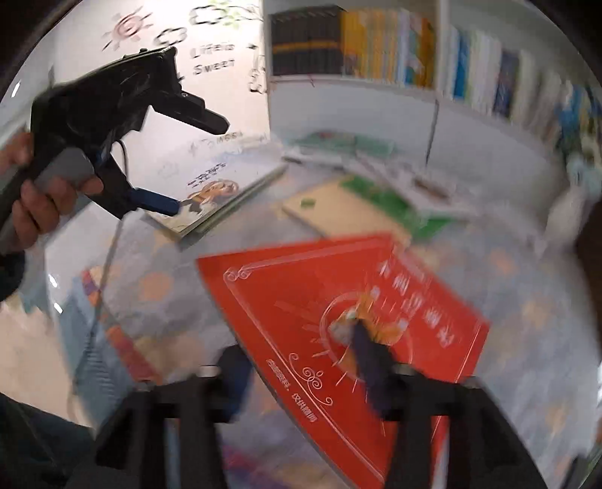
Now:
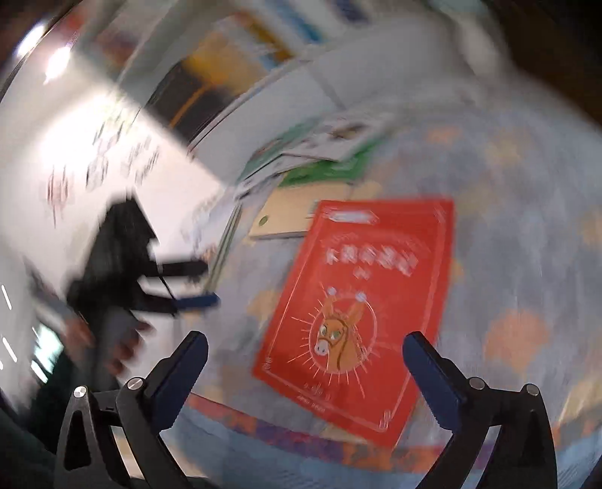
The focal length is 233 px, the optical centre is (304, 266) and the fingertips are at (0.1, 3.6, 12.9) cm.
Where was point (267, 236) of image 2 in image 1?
[305, 222]
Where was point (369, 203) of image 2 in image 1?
[425, 268]
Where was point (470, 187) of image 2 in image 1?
[503, 325]
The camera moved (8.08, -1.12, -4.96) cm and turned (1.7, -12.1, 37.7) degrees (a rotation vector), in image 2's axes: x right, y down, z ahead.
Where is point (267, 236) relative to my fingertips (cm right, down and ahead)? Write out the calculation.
Same point in image 1: (305, 222)
Lens distortion: small
With the camera's turn undone = (305, 222) rotated by (-1.7, 12.1, -37.7) degrees = (326, 221)
Shift in x = 326 - 267 = 59 px
Pixels from centre = 326 - 304 = 22 px
Depth = (focal length * move right - pixels from centre * move ahead) / shift = (233 * 8.08 - 22 * (-4.96)) / 59 = (1882.64 - (-109.12)) / 59 = 1991.76 / 59 = 33.8 cm
Right of the camera = (x - centre x) * depth / focal length = (267 - 304) * 33.8 / 233 = -5.4 cm
Down from the camera = (y - centre y) * depth / focal length = (236 - 266) * 33.8 / 233 = -4.4 cm
Offset = (right, down, depth) - fingertips = (-5.4, -4.4, 33.8) - (0.1, 3.6, 12.9) = (-5.5, -8.0, 20.9) cm
Between the fingers? no
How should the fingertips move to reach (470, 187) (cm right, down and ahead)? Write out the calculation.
Same point in image 1: (503, 325)
Lens distortion: too large to triangulate
Depth by eye ≈ 18.2 cm
Right of the camera ≈ 16.9 cm
Down from the camera ≈ -8.0 cm
Offset = (right, down, depth) - fingertips = (16.9, -8.0, 18.2) - (0.1, 3.6, 12.9) = (16.8, -11.6, 5.3) cm
Between the fingers? no
